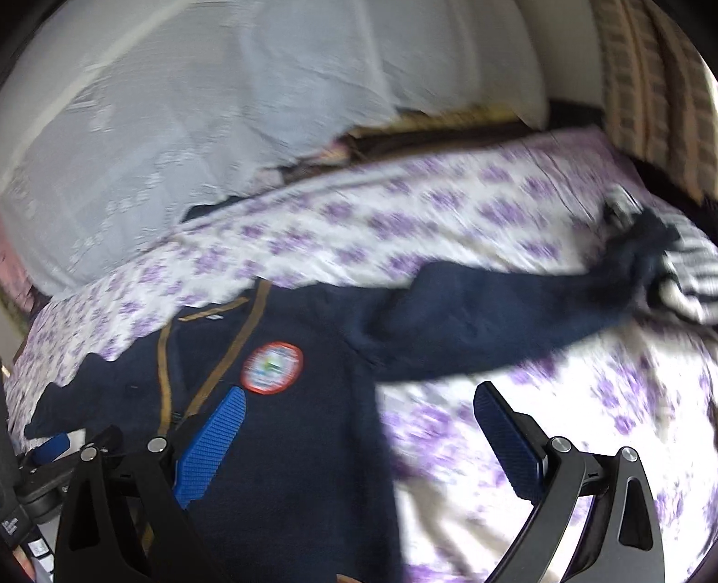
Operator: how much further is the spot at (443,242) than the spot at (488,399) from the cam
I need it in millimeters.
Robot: about 218 mm
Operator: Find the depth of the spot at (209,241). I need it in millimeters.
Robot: about 469 mm
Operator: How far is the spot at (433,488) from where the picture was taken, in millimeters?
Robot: about 125 mm
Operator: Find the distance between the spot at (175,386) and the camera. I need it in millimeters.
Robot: about 228 mm
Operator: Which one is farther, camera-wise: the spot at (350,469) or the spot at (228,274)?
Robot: the spot at (228,274)
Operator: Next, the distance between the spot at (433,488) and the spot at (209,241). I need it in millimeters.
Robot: about 511 mm
